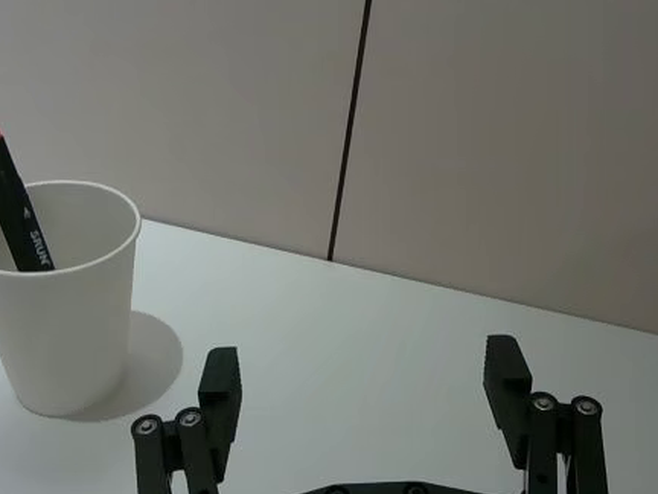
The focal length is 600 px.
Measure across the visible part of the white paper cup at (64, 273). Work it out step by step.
True size: about 12.9 cm
Edges: (28, 186), (112, 388)
Size in the image = sqrt((112 - 28)^2 + (388 - 186)^2) = 219 px
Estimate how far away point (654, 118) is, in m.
0.399
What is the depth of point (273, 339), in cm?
42.4
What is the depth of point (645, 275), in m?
0.453
